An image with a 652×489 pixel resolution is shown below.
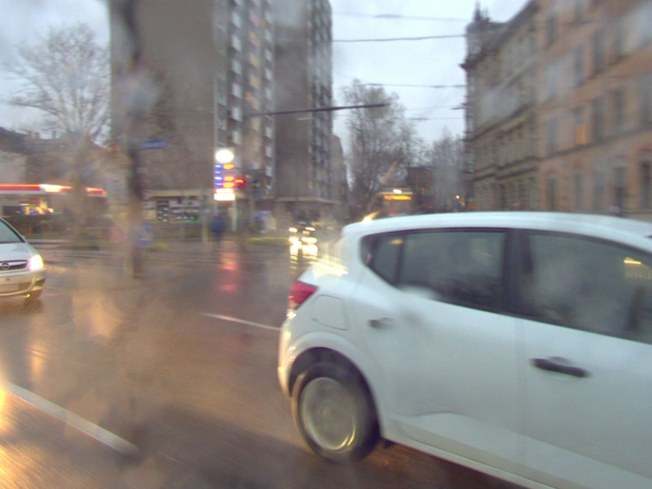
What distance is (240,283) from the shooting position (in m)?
12.0

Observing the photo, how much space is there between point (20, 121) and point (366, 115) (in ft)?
43.2

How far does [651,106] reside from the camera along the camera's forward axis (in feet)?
75.9

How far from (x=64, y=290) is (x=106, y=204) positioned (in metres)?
16.5

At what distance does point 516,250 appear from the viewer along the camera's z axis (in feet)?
8.62

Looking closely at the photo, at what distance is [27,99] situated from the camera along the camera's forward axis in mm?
19019

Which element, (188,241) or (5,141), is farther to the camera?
(5,141)

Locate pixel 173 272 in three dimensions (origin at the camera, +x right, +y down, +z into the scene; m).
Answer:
(-3.54, 0.63, 12.23)

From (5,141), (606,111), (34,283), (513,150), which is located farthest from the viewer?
(513,150)

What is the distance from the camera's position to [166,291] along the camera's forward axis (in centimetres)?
1220

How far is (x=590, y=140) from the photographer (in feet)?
91.9

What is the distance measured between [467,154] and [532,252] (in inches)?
2208

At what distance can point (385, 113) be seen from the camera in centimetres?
2127

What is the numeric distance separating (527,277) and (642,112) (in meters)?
24.5

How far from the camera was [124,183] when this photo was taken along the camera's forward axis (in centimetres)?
2768

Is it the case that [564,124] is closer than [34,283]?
No

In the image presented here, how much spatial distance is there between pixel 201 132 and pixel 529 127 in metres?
34.7

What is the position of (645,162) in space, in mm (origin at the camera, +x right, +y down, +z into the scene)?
(13674, -3410, 22717)

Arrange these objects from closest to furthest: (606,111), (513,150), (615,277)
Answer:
1. (615,277)
2. (606,111)
3. (513,150)

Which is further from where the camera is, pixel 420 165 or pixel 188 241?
pixel 420 165

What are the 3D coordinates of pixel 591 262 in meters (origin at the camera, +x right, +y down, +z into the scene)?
(1.18, 0.07, 2.38)

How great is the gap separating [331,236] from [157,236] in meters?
9.53

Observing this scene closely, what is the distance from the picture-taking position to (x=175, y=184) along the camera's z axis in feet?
39.9
